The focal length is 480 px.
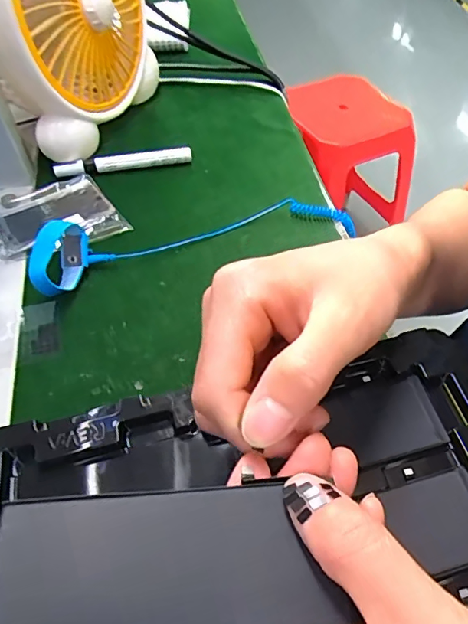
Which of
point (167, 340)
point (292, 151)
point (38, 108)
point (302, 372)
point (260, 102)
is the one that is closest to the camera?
point (302, 372)

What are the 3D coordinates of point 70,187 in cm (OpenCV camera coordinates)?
(-16.3, -12.4, 50.8)

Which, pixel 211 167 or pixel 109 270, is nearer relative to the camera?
pixel 109 270

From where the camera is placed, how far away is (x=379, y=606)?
0.12 m

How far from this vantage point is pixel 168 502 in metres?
0.14

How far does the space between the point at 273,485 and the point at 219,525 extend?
0.02m

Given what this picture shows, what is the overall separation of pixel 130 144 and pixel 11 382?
12.22 inches

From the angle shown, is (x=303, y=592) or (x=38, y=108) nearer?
(x=303, y=592)

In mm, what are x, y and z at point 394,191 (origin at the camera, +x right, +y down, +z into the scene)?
(447, -336, 1312)

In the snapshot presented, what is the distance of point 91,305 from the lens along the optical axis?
0.42m

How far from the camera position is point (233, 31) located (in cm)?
91.4

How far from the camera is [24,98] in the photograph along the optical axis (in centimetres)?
49.4

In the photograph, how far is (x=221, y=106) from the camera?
62.6 cm

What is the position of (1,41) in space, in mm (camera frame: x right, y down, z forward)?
(-191, -225, 430)

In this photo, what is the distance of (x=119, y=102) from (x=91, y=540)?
1.760ft

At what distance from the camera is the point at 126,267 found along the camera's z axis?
1.472 ft

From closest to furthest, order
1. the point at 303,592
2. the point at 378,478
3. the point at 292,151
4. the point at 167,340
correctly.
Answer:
1. the point at 303,592
2. the point at 378,478
3. the point at 167,340
4. the point at 292,151

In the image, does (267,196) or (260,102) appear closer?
(267,196)

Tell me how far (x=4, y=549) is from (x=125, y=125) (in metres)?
0.53

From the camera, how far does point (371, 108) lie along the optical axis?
121.5cm

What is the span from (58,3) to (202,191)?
20.4 cm

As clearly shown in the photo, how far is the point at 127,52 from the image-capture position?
1.874ft

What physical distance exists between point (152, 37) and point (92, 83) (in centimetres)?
15.9
